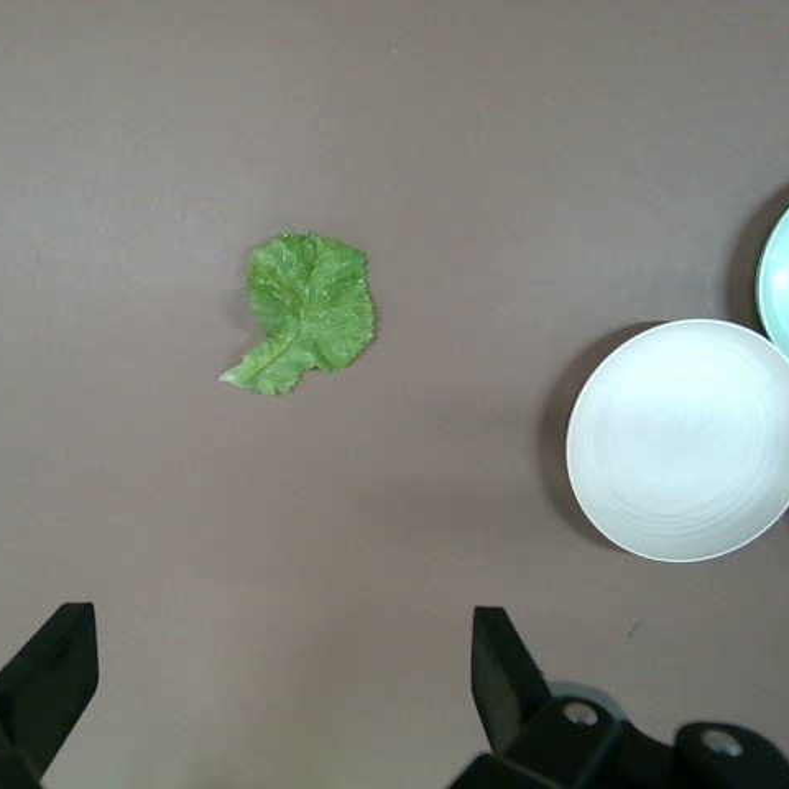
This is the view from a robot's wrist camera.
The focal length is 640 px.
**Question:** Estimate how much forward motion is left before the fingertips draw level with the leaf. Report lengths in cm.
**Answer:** 42.4 cm.

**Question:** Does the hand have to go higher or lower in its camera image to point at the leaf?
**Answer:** Up.

